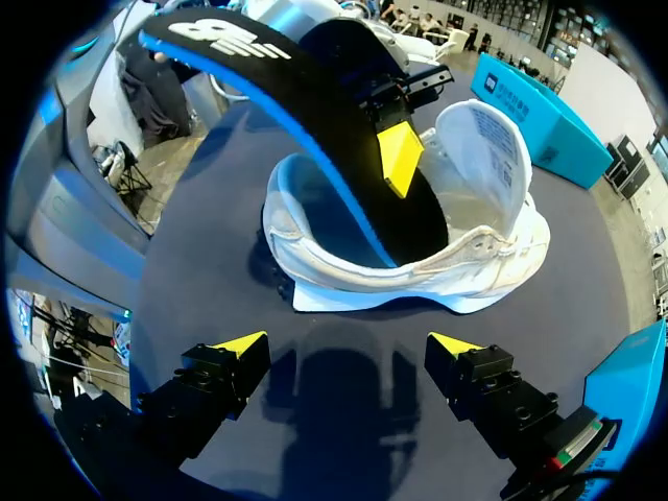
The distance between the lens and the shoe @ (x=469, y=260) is 131 millimetres.
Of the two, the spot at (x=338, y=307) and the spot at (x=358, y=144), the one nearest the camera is the spot at (x=358, y=144).
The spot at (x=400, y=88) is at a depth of 128 millimetres.
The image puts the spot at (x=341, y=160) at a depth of 90 millimetres.
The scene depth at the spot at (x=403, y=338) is 181 millimetres.
